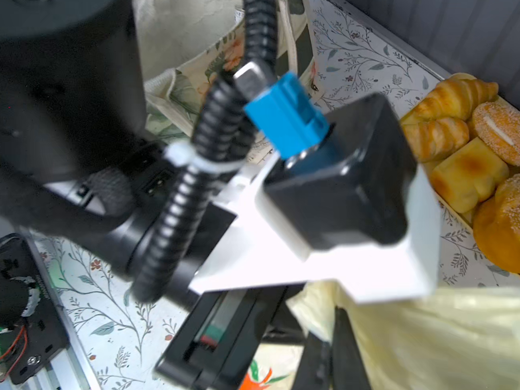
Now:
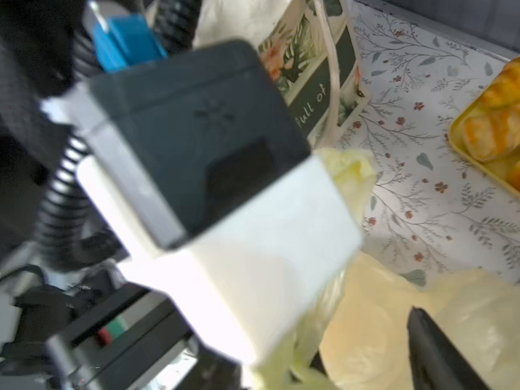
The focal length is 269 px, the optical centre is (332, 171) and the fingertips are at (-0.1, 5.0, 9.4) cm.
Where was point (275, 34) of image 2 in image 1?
[240, 27]
